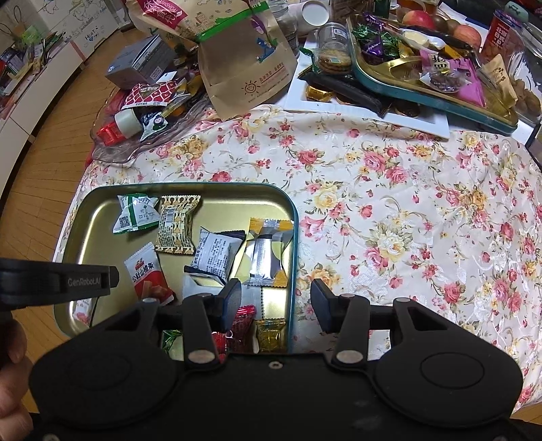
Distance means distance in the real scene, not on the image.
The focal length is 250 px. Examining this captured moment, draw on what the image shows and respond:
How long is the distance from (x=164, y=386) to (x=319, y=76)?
14.29 inches

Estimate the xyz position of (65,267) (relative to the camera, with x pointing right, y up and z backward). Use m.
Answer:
(-0.096, -0.020, -0.083)

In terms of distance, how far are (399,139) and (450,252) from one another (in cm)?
15.3

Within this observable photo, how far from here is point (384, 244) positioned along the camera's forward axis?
24.3 centimetres

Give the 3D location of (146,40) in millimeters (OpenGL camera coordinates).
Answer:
(-210, 292, -286)

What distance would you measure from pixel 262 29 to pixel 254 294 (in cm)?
33.0

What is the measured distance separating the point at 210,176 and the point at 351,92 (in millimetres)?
211

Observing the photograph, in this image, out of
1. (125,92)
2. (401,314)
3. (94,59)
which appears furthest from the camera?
(94,59)

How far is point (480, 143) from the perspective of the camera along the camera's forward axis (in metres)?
0.247

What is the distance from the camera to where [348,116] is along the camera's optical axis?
27.3cm

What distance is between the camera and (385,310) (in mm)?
87

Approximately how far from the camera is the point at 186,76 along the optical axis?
345mm

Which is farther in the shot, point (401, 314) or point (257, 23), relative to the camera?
point (257, 23)

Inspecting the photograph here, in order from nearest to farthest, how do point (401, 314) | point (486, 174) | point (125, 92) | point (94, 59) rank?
point (401, 314), point (486, 174), point (125, 92), point (94, 59)

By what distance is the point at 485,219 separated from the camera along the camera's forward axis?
23.0 centimetres

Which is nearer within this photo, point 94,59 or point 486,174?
point 486,174

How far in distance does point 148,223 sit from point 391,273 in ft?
0.898

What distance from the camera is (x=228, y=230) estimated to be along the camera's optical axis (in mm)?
268

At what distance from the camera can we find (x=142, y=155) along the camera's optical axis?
30.3 centimetres

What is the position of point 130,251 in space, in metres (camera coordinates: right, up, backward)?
(-0.181, -0.035, -0.275)

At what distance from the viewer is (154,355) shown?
5.2 centimetres

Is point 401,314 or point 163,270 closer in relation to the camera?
point 401,314

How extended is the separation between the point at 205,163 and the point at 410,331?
29.8 cm
